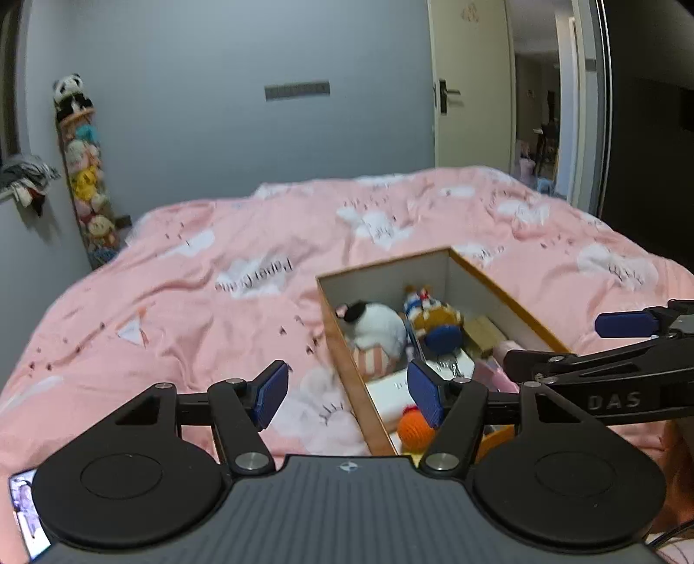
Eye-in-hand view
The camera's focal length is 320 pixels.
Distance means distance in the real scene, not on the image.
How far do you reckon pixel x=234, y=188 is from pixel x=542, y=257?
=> About 1.88 m
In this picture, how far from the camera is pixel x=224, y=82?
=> About 1.58 m
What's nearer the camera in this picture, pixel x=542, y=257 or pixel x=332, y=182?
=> Pixel x=542, y=257
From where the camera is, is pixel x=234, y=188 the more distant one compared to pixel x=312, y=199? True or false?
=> True
